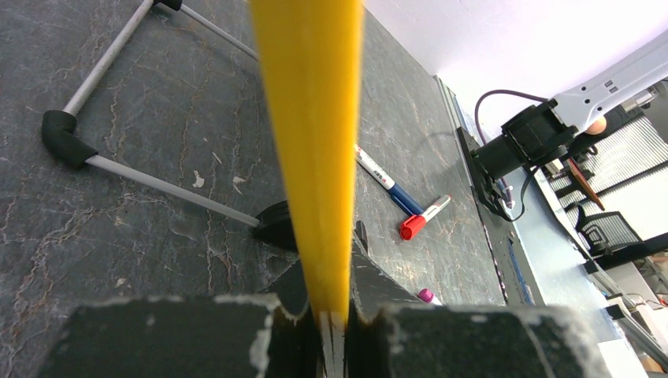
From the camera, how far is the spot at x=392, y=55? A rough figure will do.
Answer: 61 centimeters
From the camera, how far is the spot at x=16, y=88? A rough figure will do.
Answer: 14 centimeters
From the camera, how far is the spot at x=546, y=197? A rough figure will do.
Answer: 91 centimeters
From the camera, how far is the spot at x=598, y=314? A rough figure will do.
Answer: 66 centimeters
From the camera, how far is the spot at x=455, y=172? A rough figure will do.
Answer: 50 centimeters
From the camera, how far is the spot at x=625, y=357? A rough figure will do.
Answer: 62 centimeters
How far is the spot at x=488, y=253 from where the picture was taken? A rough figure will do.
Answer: 43 centimeters
